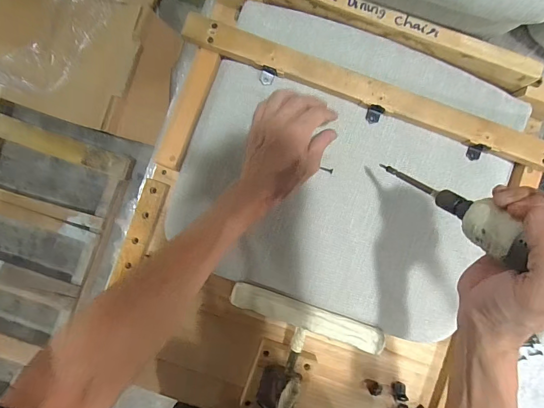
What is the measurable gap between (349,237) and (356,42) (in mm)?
265

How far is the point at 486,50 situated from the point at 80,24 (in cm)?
120.0

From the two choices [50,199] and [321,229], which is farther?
[50,199]

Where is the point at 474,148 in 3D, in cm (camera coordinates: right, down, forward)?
(27.8, -7.6, 45.9)

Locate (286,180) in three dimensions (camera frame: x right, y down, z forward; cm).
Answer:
(1.6, -2.6, 36.5)

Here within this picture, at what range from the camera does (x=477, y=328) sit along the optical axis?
252 millimetres

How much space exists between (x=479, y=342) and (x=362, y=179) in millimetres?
241

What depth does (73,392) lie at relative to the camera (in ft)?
0.749

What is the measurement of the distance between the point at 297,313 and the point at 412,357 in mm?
211

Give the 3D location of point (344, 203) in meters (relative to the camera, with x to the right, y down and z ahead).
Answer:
(0.097, 0.000, 0.447)

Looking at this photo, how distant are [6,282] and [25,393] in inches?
48.78

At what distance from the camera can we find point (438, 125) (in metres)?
0.435

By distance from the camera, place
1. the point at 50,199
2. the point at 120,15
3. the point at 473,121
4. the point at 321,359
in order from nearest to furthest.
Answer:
the point at 473,121 < the point at 321,359 < the point at 120,15 < the point at 50,199

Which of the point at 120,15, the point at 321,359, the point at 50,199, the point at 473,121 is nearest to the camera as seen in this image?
the point at 473,121

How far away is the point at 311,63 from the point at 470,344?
35.5cm

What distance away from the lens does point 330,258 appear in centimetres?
44.7

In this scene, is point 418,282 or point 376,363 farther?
point 376,363

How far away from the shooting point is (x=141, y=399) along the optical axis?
48.33 inches

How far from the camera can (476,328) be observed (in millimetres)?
253

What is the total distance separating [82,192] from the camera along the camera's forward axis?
1.264 m

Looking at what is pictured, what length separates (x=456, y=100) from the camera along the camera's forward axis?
18.16 inches

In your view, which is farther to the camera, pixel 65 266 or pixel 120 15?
pixel 65 266

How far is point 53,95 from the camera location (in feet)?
3.719
